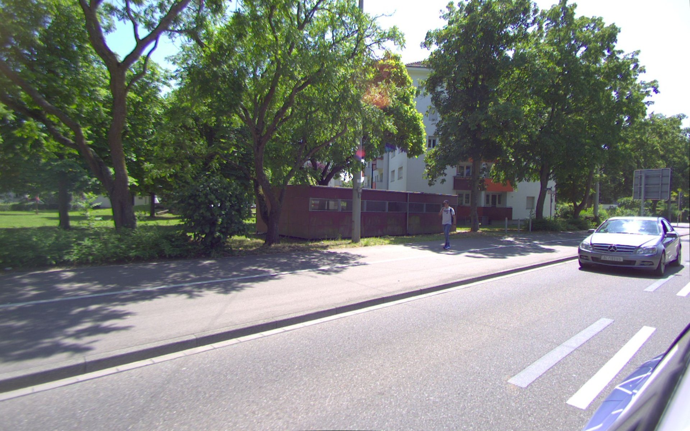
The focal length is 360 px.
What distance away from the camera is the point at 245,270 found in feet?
24.9

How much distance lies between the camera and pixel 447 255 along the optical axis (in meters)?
10.8

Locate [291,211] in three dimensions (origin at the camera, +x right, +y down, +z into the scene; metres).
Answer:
(-2.20, -0.02, 15.95)

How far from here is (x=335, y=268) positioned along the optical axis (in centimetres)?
823

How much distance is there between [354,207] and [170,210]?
662 cm

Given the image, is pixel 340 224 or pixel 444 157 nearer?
pixel 340 224

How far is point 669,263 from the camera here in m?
8.97

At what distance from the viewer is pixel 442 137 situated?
19.6m

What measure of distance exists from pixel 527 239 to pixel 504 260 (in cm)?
765

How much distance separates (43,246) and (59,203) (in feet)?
48.7

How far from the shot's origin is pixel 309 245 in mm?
12607

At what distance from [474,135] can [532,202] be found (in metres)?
19.0

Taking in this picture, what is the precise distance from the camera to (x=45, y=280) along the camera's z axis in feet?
20.0

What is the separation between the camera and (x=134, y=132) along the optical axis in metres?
22.9

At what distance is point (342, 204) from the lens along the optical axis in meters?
16.0

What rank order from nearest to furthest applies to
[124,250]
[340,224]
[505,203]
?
[124,250] → [340,224] → [505,203]

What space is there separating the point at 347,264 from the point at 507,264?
437cm

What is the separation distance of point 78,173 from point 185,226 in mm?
11611

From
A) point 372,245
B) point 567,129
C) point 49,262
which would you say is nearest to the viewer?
point 49,262

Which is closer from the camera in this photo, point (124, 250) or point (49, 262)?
point (49, 262)

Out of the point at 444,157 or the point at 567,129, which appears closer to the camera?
the point at 444,157

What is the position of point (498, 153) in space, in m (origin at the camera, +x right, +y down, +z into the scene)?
(8.19, -2.87, 18.48)

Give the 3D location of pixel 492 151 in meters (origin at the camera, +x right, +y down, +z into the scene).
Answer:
(7.98, -3.05, 18.75)
